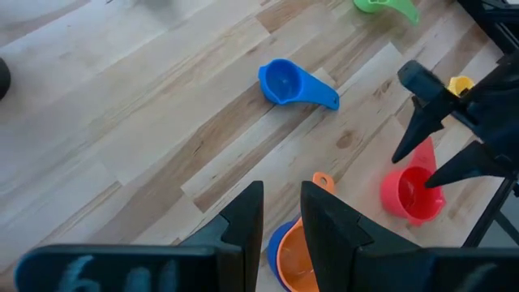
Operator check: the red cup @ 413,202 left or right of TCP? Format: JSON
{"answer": "right"}
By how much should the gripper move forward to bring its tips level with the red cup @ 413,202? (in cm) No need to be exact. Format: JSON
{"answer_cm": 24}
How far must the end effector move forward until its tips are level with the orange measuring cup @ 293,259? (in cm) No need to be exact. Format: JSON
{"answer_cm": 17}
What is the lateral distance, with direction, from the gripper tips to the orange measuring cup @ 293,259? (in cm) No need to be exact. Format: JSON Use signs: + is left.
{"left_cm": -3}
